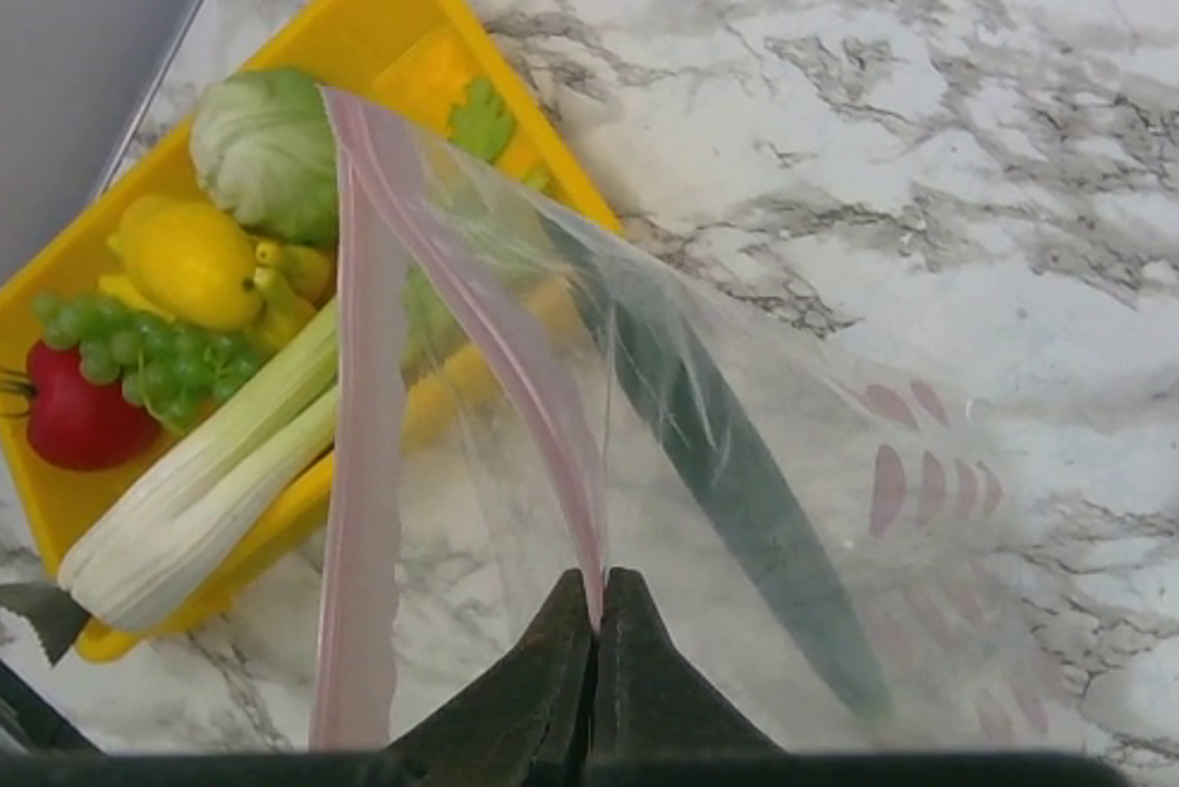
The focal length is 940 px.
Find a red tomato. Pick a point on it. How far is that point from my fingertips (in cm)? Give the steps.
Where the fingertips would meet: at (606, 588), depth ~ 14.9 cm
Red tomato: at (82, 424), depth ~ 52.6 cm
Forward = object depth - fingertip depth = 52.6 - 14.9 = 37.7 cm
Right of the fingertips ~ -31.2 cm
Down from the fingertips ~ -4.2 cm
Distance = sqrt(forward**2 + right**2 + down**2) = sqrt(37.7**2 + (-31.2)**2 + (-4.2)**2) = 49.1 cm
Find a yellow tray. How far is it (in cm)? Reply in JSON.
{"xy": [391, 34], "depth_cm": 55.1}
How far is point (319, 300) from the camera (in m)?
0.525
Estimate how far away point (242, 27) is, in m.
0.624
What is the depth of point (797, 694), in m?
0.426
